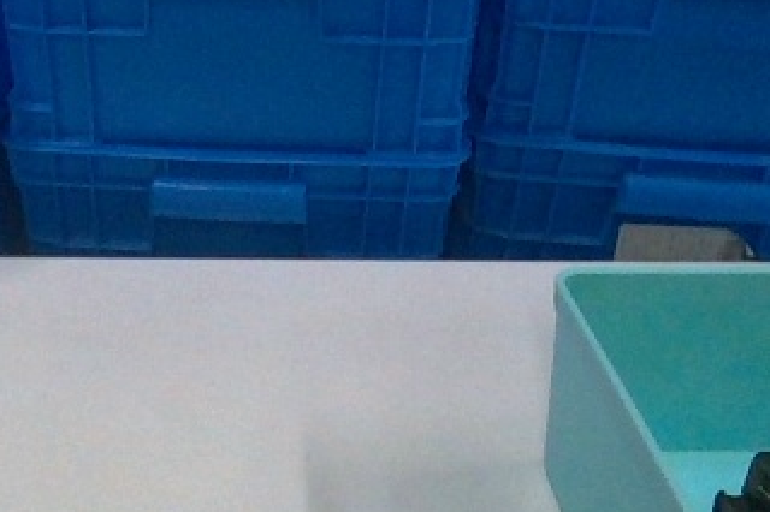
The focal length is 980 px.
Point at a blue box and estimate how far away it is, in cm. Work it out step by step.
Location: (126, 200)
Edges: (23, 194), (449, 208)
Span in pixels = √((449 − 23)² + (208 − 194)²) = 426 px
Physical span ≈ 29.2 cm
Depth = focal length × physical span / span in pixels = 980 × 29.2 / 426 = 67.2 cm
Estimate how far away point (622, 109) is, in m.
0.657
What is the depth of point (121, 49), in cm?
61.6
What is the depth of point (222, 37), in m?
0.607
